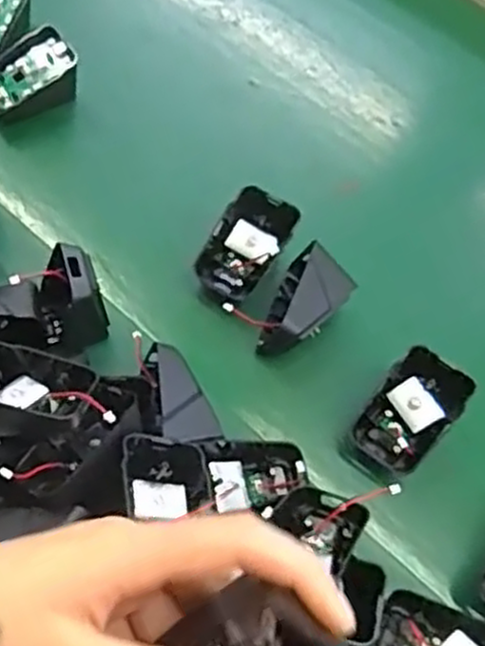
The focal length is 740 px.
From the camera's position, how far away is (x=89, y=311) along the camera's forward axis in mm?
457

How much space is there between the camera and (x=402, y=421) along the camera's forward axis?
0.450m

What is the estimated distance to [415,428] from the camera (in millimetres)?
449

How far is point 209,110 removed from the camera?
59.2 centimetres

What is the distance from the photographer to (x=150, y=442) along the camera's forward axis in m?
0.369

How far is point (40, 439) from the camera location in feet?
1.260

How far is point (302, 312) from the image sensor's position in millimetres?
449

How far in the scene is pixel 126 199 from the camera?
58.4 cm

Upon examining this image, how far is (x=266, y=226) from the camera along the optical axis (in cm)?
48.7
